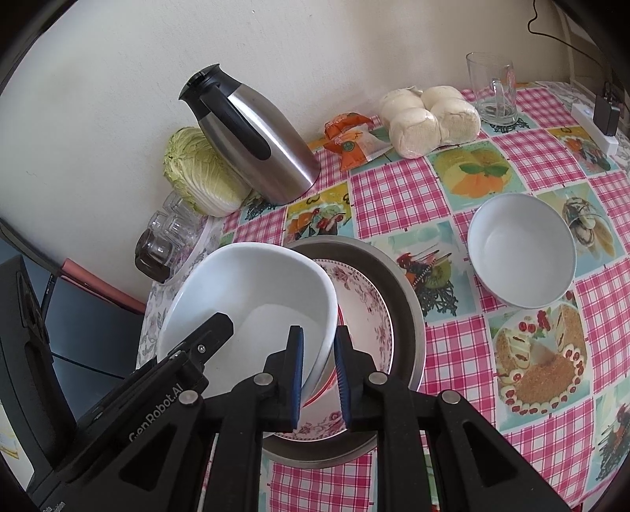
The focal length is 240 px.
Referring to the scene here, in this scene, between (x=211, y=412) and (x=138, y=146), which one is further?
(x=138, y=146)

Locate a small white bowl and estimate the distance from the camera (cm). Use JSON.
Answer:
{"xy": [520, 252], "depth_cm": 16.9}

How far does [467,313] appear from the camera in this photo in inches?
7.85

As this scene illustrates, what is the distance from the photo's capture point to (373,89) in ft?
1.28

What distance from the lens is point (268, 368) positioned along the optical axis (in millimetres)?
89

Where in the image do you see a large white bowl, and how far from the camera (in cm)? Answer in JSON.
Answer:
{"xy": [244, 292], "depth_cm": 16.6}

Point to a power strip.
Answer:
(592,128)

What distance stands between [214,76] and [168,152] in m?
0.17

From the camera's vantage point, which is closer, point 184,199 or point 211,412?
point 211,412

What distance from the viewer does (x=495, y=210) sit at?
179mm

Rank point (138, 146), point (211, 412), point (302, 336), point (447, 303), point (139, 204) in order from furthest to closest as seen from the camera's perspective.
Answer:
point (139, 204), point (138, 146), point (447, 303), point (302, 336), point (211, 412)

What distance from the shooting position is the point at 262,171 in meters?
0.36

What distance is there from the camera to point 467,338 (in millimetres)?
190

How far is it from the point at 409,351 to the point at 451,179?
0.759ft

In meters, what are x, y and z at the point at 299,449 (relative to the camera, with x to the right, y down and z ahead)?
(-0.013, 0.156, 0.168)

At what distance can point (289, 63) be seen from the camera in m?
0.34

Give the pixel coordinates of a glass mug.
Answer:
(492, 91)

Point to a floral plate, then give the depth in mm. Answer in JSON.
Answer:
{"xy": [366, 315], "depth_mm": 219}

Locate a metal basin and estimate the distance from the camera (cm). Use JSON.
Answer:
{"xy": [406, 284], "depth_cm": 18.6}

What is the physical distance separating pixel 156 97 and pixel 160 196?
336 mm

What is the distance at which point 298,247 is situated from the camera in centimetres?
26.9

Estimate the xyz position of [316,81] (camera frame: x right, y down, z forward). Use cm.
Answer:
(0.5, -38.3, 37.9)

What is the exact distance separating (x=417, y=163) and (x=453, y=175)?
0.06 meters
